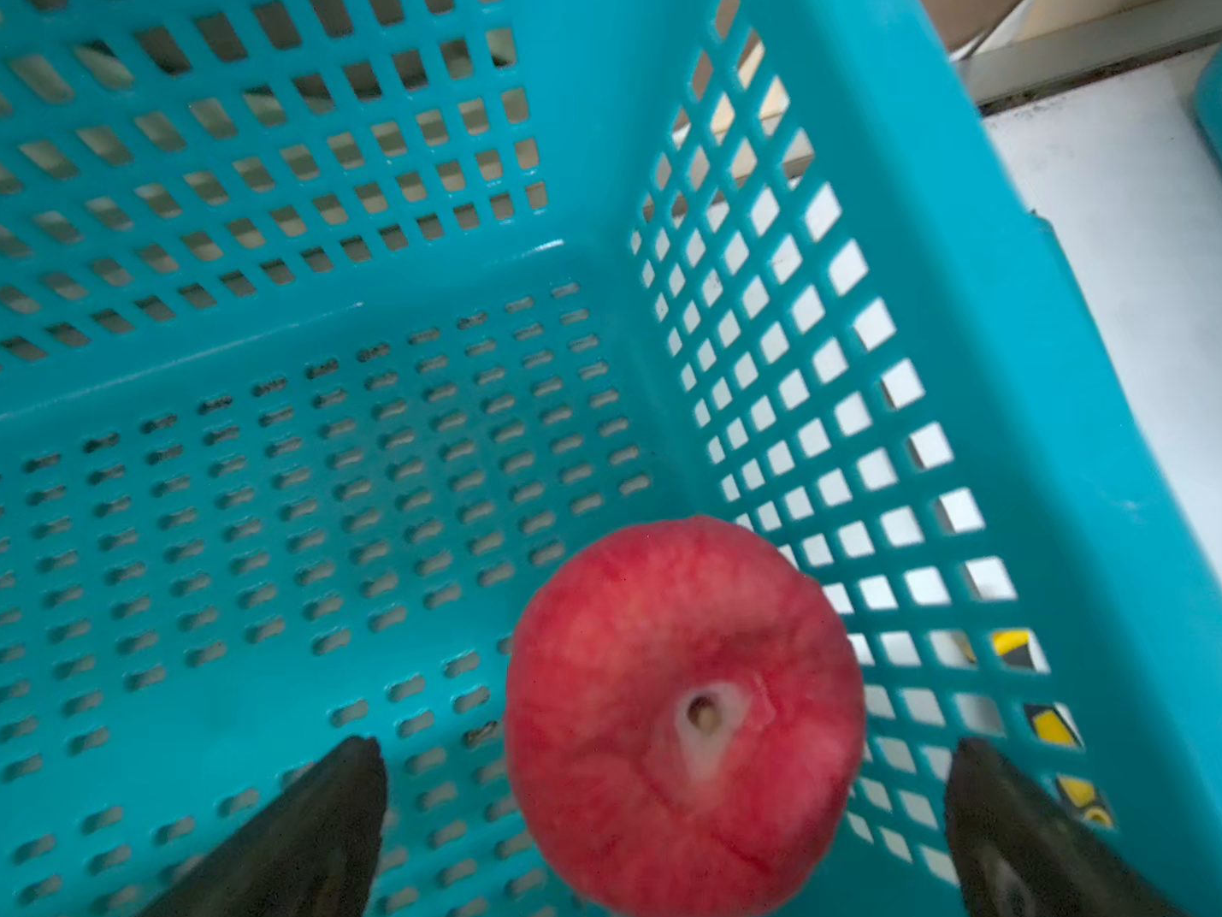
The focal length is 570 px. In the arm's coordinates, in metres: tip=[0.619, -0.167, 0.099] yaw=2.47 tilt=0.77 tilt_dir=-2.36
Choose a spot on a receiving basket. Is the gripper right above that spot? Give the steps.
Receiving basket: at (202, 154)
Going straight down, the gripper lands at: (664, 761)
Error right in the picture ≈ -0.100 m
Error up in the picture ≈ 0.113 m
Picture right, in the arm's axes = (cos(yaw), sin(yaw)) = (cos(2.47), sin(2.47)) = (-0.783, 0.622)
Picture up, in the arm's axes = (-sin(yaw), cos(yaw)) = (-0.622, -0.783)
Move = error right × picture right + error up × picture up = -0.100 × (-0.783, 0.622) + 0.113 × (-0.622, -0.783) = (0.008, -0.151) m
Goal = tip + move = (0.619, -0.167) + (0.008, -0.151) = (0.627, -0.318) m
Length of the move = √(0.008² + (-0.151)²) = 0.151 m
Lined up (within 0.02 m)? 0.151 ≥ 0.02, so no
